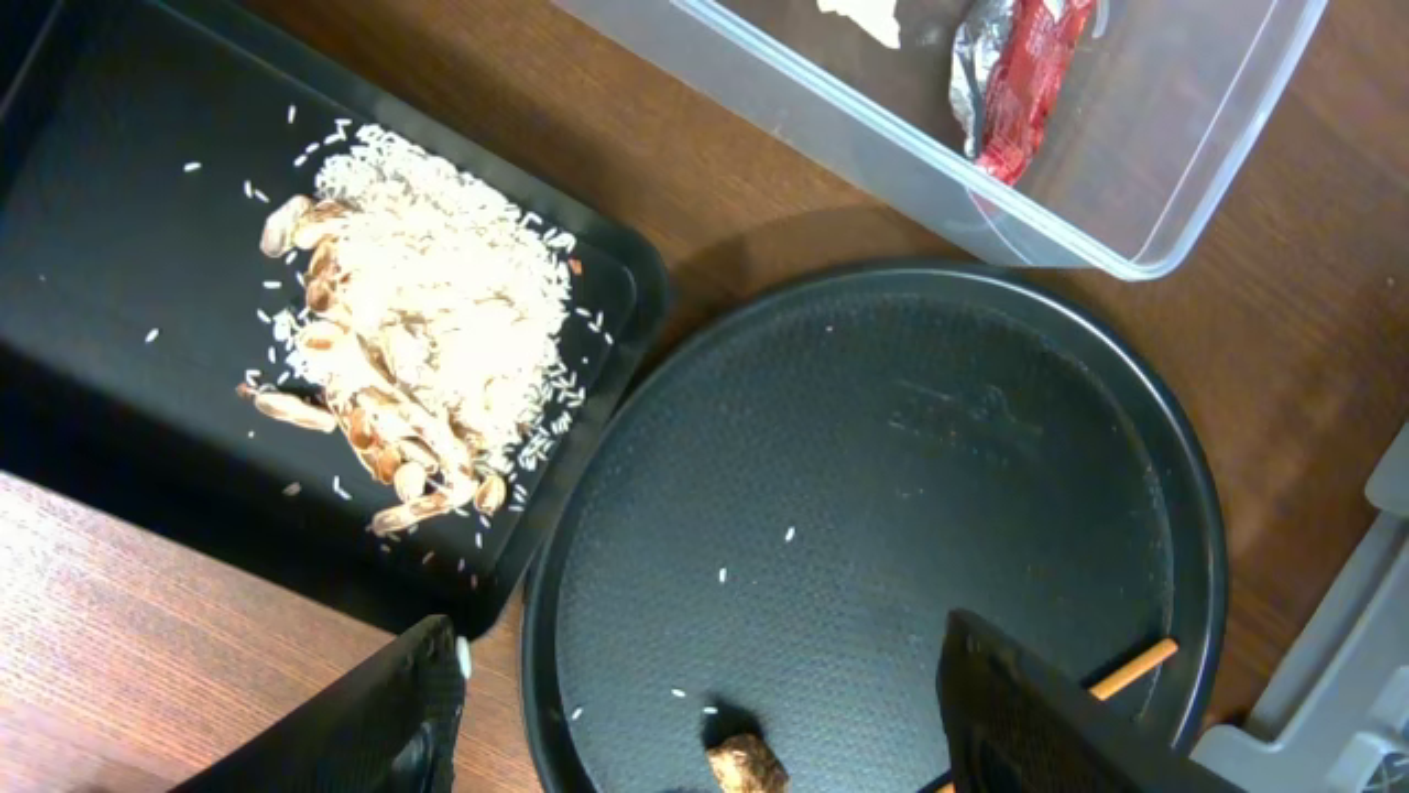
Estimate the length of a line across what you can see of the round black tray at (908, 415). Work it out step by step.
True size ≈ 34.4 cm
Edge pixels: (560, 529), (1221, 523)
Apparent size = √((1221 - 560)² + (529 - 523)²) = 661 px
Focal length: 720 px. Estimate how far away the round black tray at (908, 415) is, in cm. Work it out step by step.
Distance = focal length · true size / apparent size = 720 · 34.4 / 661 = 37.5 cm
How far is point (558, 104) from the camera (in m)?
0.313
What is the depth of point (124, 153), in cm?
28.3
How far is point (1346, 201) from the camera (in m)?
0.391
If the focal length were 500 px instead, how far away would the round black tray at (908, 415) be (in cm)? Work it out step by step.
Distance = focal length · true size / apparent size = 500 · 34.4 / 661 = 26.0 cm
